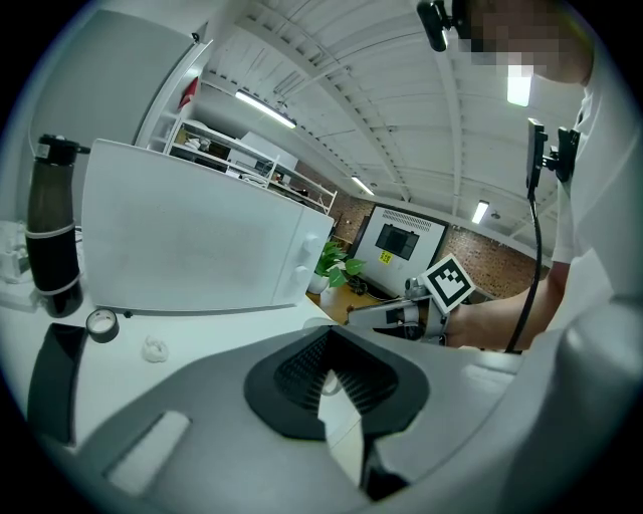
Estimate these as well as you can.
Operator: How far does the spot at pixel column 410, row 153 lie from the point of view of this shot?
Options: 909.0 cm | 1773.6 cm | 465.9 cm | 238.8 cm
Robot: 238.8 cm
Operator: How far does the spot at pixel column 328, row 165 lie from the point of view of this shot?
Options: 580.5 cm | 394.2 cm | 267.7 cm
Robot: 394.2 cm
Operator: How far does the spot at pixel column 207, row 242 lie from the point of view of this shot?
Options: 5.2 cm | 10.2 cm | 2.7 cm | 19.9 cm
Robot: 19.9 cm
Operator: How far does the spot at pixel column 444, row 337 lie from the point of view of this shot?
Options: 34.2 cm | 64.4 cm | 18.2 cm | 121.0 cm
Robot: 18.2 cm
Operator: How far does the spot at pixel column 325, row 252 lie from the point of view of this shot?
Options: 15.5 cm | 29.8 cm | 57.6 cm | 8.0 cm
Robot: 57.6 cm
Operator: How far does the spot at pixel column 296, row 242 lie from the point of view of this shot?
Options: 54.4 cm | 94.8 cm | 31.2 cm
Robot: 31.2 cm
